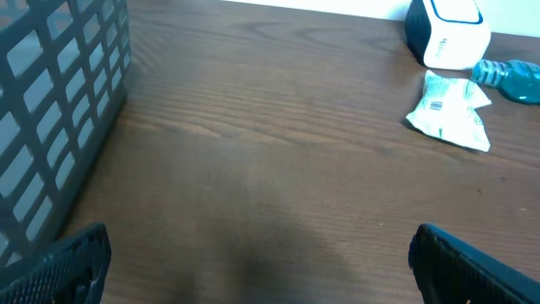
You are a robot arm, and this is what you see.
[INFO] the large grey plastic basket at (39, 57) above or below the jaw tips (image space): above
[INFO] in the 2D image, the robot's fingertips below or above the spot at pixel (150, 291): above
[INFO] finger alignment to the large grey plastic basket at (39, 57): 0.118 meters to the left; 0.033 meters up
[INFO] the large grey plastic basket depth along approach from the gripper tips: 0.098 meters
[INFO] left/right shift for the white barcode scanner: 0.252 meters to the right
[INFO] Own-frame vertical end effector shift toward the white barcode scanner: up
